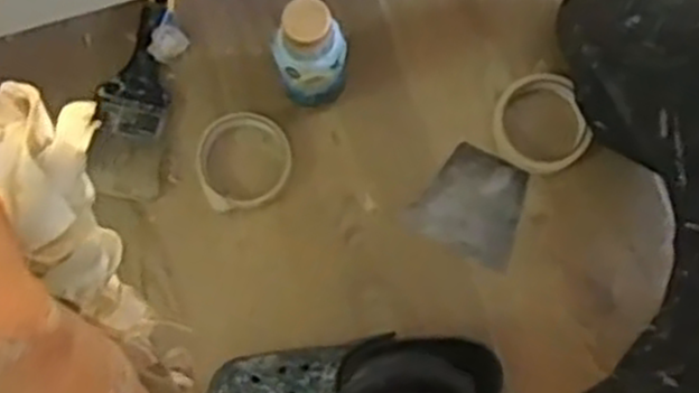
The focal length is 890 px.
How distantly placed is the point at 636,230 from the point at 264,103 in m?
0.377

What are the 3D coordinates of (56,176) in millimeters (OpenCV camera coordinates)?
(-75, -5, 230)

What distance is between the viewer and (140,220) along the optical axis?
841 mm

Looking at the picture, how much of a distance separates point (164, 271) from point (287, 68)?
0.232 meters

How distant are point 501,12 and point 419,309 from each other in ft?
1.007

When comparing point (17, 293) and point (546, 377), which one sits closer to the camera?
point (17, 293)

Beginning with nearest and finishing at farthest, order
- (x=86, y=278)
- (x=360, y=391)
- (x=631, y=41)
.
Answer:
(x=86, y=278), (x=360, y=391), (x=631, y=41)

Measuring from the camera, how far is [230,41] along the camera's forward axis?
2.863ft

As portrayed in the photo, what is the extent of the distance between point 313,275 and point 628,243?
0.301 meters

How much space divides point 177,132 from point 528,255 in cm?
35.4

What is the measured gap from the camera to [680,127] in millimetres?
626

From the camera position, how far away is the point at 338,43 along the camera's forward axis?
756 millimetres

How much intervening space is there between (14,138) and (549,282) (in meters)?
0.673

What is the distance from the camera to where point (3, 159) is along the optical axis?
0.727 ft

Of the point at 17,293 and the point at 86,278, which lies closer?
the point at 17,293

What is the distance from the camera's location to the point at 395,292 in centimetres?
82.6

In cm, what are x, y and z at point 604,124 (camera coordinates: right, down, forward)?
(22.3, -6.3, 77.1)

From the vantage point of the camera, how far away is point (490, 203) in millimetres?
852

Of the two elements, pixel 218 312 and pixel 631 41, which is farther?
pixel 218 312

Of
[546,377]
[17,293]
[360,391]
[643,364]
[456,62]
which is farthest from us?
[456,62]

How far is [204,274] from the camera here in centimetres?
84.0

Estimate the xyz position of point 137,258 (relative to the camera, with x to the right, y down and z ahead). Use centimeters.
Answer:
(-20.0, 5.8, 83.8)

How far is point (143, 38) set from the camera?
0.857m
